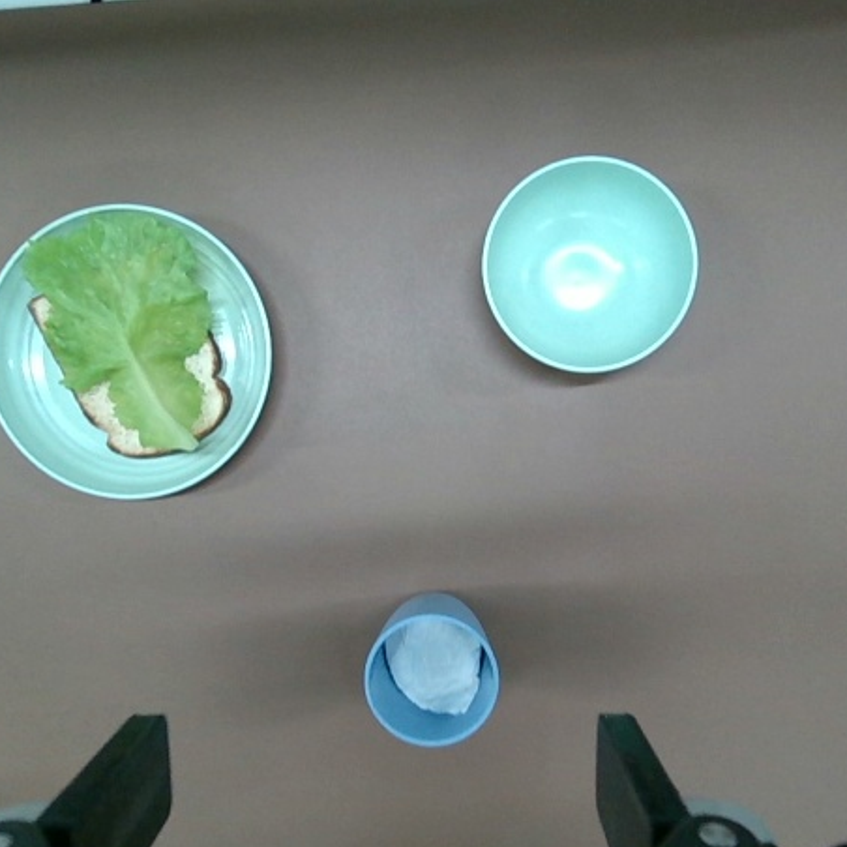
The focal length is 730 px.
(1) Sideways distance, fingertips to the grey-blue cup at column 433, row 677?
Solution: Right by 11 mm
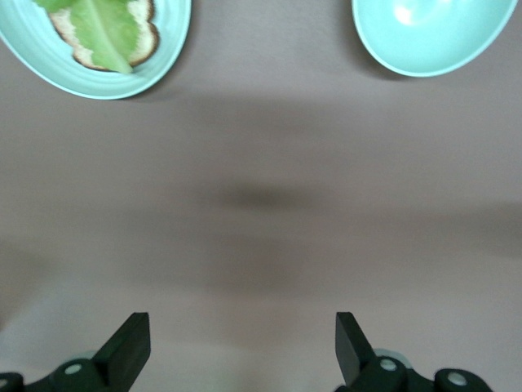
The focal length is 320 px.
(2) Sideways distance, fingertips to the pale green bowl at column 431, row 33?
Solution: Right by 175 mm
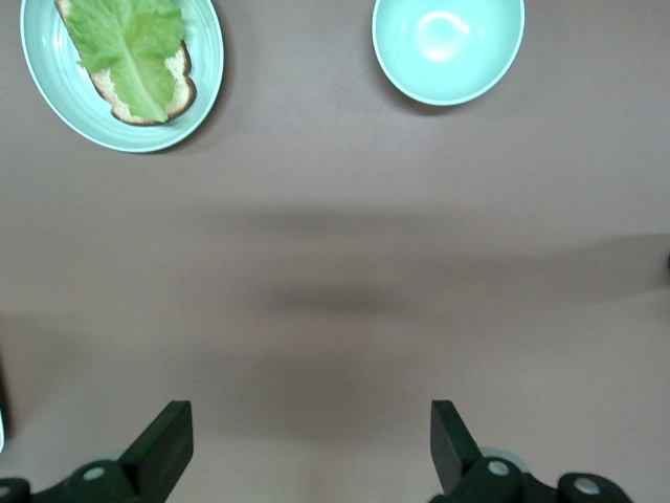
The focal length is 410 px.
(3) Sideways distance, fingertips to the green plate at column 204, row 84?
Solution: Left by 130 mm
